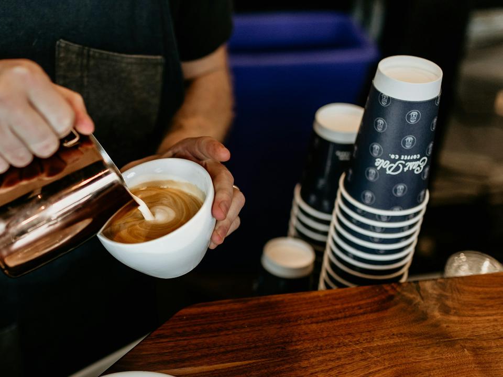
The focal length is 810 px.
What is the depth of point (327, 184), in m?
0.828
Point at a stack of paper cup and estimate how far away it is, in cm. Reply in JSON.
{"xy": [385, 178], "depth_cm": 70.1}
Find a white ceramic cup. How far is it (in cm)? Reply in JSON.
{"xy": [178, 240], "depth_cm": 64.1}
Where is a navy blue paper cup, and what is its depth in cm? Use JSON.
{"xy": [396, 135], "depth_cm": 67.7}
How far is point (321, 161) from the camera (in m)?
0.826
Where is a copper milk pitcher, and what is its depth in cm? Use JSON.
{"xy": [45, 204], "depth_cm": 61.0}
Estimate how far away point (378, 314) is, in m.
0.661
